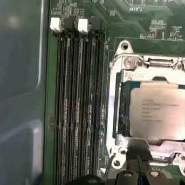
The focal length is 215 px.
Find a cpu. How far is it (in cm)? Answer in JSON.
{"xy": [159, 112], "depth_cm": 16.3}
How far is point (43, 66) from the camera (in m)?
0.173
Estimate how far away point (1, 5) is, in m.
0.121
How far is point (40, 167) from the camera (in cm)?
18.3
